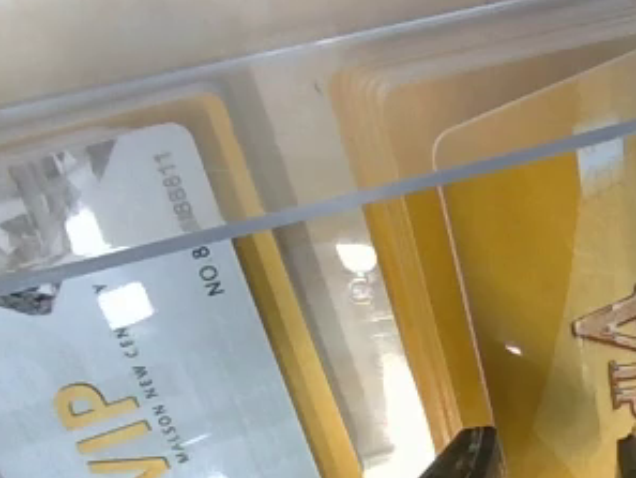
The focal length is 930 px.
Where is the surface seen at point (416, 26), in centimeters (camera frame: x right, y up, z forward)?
(1.7, 3.5, 16.1)

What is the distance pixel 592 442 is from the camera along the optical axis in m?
0.148

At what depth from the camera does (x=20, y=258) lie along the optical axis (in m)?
0.158

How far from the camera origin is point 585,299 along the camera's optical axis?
0.135 metres

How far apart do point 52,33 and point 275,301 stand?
0.054m

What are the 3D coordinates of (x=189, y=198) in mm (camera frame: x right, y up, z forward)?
(-19, 6, 158)

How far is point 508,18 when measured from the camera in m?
0.157

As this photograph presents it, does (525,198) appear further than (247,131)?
No

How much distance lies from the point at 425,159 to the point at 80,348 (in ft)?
0.232

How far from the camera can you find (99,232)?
6.23 inches

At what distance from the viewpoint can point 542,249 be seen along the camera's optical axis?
0.130m

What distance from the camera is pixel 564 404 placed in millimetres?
144

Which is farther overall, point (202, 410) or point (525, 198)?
point (202, 410)

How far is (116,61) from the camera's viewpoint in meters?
0.164

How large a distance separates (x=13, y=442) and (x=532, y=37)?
110mm

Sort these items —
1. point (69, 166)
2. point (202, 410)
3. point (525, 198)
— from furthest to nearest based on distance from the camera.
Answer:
point (202, 410) > point (69, 166) > point (525, 198)

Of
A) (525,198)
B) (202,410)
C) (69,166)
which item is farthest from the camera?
(202,410)

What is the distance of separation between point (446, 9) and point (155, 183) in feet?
0.181

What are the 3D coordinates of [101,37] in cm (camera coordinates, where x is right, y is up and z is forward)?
(-3.2, 3.1, 16.2)

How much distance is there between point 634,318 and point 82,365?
0.302ft

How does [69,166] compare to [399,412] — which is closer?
[69,166]

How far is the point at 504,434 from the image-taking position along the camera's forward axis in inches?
5.67

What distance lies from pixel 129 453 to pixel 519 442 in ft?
0.235
